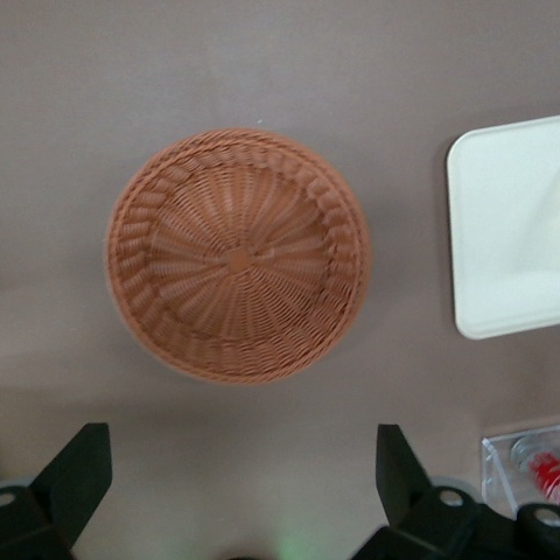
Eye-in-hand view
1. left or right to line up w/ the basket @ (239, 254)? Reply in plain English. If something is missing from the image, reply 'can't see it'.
Pretty sure it's left.
